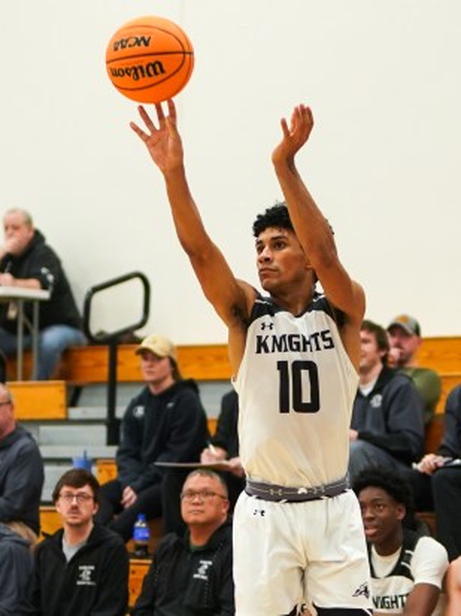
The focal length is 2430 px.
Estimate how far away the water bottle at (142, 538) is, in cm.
1611.6
